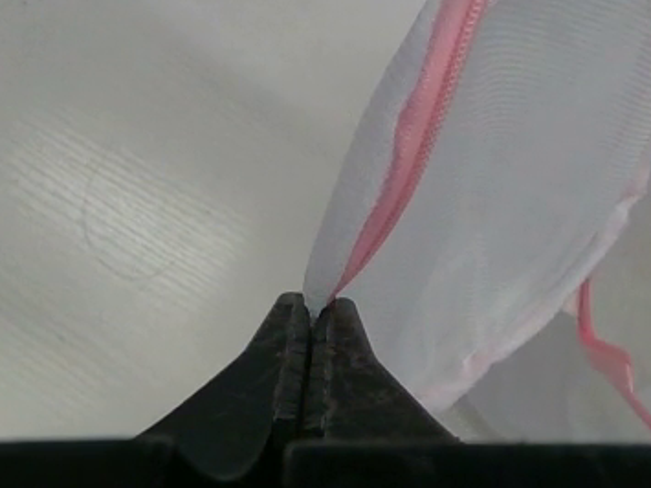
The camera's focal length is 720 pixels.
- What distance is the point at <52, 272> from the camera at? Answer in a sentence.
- Its depth is about 34.0 centimetres.
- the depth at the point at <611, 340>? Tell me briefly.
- Looks like 38.4 centimetres.
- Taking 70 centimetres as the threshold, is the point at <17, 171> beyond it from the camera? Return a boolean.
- False
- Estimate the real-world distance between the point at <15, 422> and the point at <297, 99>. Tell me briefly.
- About 20.6 centimetres.
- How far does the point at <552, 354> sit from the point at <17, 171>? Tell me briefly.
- 28.6 centimetres or so.
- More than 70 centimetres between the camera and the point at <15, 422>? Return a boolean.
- False
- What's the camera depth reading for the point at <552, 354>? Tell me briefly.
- Maybe 38.0 centimetres.
